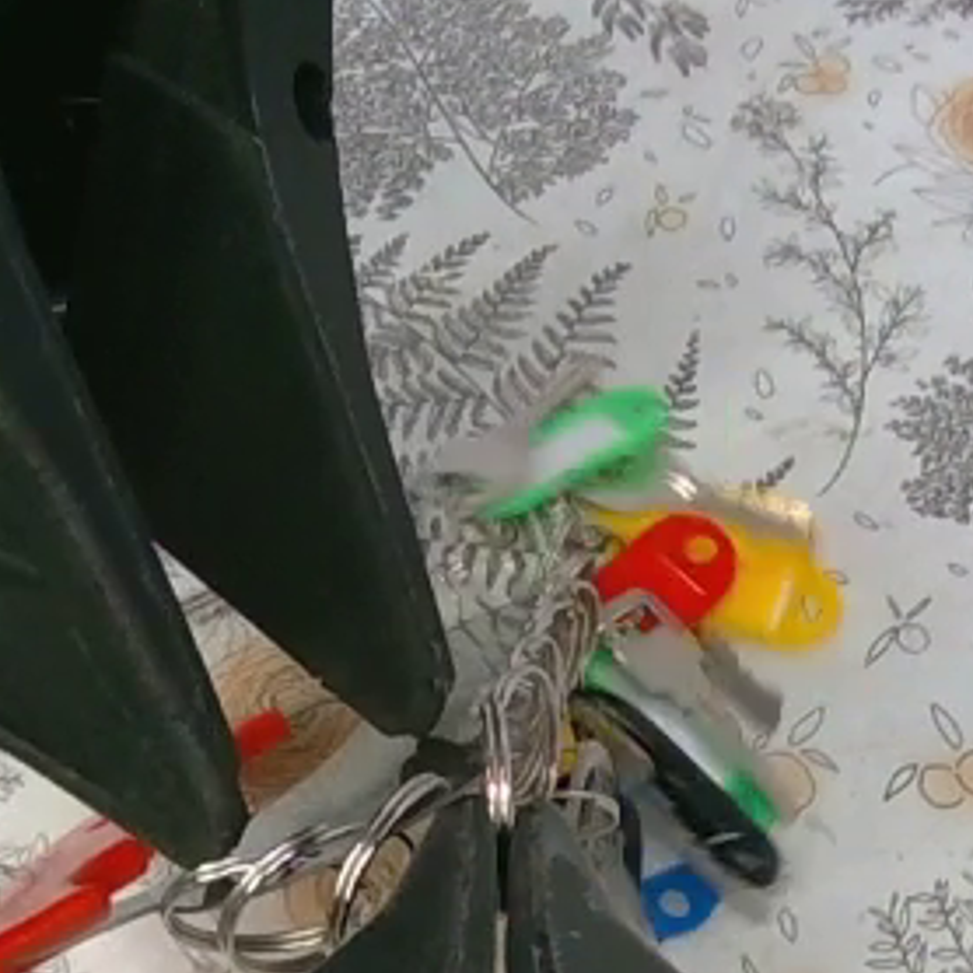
Prompt: Is it false that the red tag near (x=684, y=561) sits left of the photo's centre?
Response: yes

Prompt: If this photo were flipped left-to-right, on which side would the yellow tag near (x=785, y=600) appear, right or left?
Response: left

